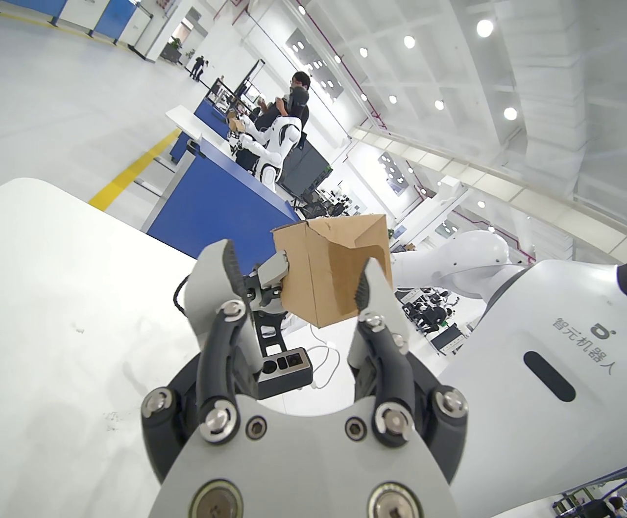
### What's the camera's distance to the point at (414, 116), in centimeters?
I'd say 549.0 centimeters.

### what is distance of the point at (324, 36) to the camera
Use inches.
Around 209.9 inches.

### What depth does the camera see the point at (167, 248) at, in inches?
About 22.5 inches from the camera.

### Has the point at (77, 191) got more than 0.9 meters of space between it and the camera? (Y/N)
Y

